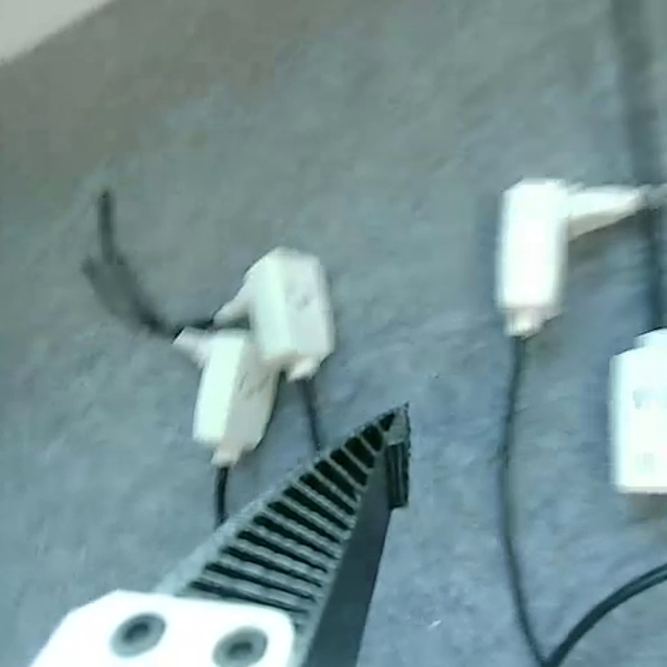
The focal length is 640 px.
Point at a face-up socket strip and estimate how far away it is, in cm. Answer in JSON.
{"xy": [662, 419], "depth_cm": 23.0}
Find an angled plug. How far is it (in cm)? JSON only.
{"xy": [539, 241], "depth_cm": 25.9}
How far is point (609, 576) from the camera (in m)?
0.237
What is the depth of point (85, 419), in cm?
39.5
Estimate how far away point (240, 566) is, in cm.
8.8
